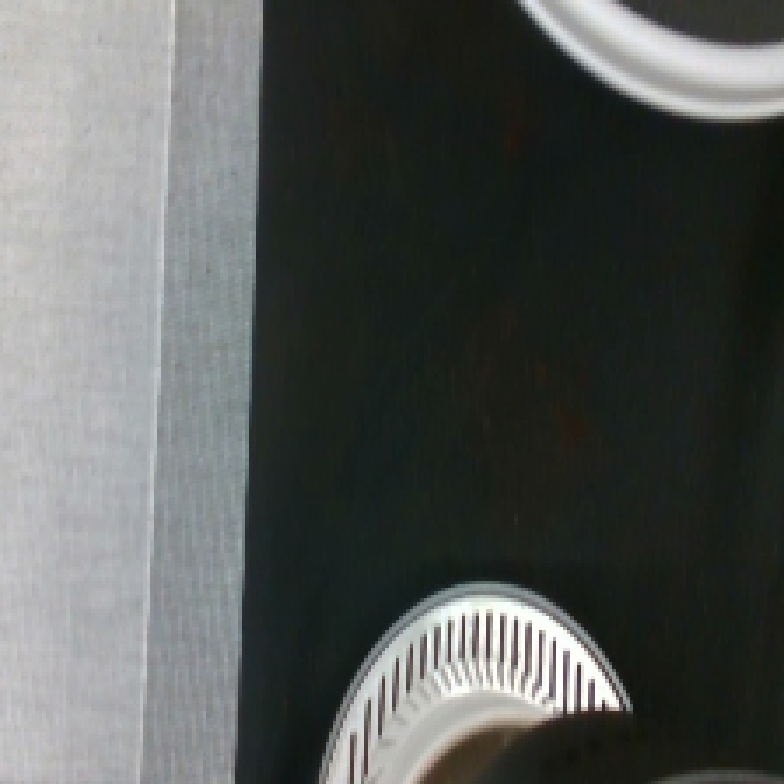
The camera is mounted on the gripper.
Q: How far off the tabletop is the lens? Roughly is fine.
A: about 0.40 metres
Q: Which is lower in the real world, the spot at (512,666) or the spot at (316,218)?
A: the spot at (316,218)
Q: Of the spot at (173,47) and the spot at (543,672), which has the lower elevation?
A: the spot at (173,47)
